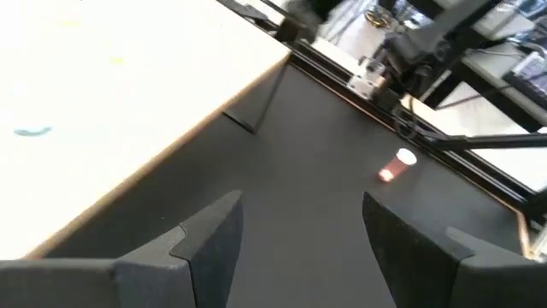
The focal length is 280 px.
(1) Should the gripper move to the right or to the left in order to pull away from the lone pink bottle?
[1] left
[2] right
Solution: [1]
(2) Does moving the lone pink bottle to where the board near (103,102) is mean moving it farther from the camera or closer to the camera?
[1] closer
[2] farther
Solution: [1]
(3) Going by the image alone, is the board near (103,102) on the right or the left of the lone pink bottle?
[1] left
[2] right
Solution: [1]
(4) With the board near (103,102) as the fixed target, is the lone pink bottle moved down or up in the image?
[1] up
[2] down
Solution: [1]
